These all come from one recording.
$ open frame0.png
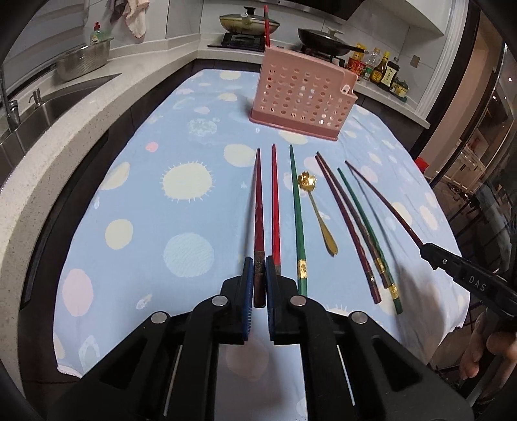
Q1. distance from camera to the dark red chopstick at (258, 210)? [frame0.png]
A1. approximately 20.8 cm

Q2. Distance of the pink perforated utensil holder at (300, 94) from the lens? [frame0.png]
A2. approximately 29.8 cm

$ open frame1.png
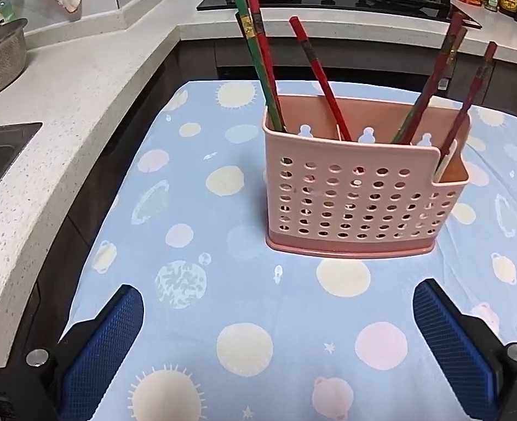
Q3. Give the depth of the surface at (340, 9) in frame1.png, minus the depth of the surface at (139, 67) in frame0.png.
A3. 33.6 cm

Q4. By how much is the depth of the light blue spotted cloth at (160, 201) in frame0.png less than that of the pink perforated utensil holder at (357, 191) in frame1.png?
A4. 6.4 cm

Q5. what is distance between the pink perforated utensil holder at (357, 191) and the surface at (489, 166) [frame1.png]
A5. approximately 29.9 cm

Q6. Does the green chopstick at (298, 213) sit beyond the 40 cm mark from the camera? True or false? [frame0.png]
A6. false

